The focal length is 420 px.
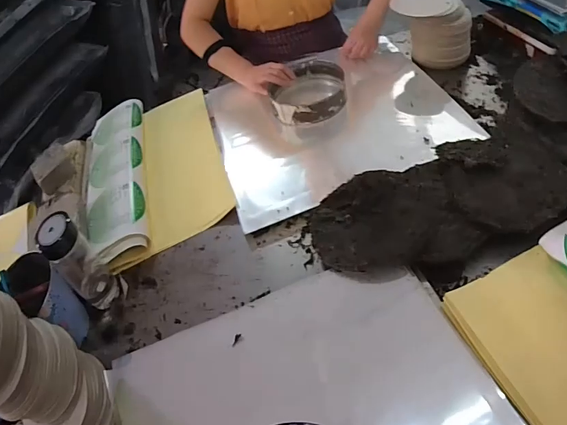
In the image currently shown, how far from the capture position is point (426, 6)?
0.850m

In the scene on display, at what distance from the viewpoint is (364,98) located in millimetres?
936

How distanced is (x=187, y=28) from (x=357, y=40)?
449mm

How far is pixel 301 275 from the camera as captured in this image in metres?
0.678

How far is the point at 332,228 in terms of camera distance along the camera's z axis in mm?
664

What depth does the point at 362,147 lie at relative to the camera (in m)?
0.813

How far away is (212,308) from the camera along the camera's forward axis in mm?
672

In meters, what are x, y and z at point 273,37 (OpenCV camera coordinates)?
(-0.045, -0.447, 1.045)

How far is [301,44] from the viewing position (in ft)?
3.421

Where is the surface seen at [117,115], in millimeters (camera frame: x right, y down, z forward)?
(-446, -230, 1021)

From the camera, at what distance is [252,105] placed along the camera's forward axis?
1021 mm

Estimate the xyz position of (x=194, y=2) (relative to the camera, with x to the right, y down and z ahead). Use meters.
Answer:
(-0.265, -0.519, 0.988)

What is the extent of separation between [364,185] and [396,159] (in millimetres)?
114

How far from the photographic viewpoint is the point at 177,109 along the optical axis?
41.02 inches

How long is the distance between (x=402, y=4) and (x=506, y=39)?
0.329 meters

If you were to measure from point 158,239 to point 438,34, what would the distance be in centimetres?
75.3
